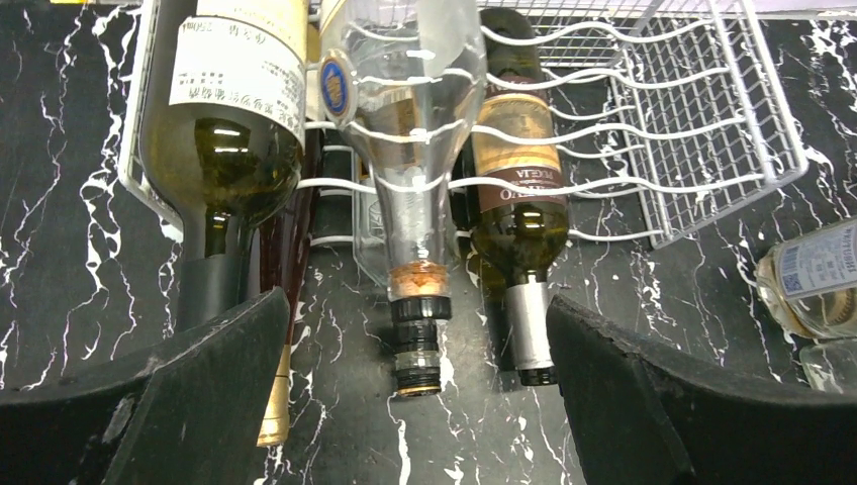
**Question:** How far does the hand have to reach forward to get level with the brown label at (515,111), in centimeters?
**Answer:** Roughly 19.5cm.

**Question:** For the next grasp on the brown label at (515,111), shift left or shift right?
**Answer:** Right.

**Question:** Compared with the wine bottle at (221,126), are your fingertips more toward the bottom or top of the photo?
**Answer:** Bottom.

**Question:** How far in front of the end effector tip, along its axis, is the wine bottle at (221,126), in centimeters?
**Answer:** Roughly 8.0cm.

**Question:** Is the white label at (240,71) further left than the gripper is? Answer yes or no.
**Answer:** Yes.

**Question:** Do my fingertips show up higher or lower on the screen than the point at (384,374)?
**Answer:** Higher.

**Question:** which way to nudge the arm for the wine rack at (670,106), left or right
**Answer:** Right.

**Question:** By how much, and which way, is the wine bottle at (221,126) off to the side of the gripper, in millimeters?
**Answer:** 85mm left.

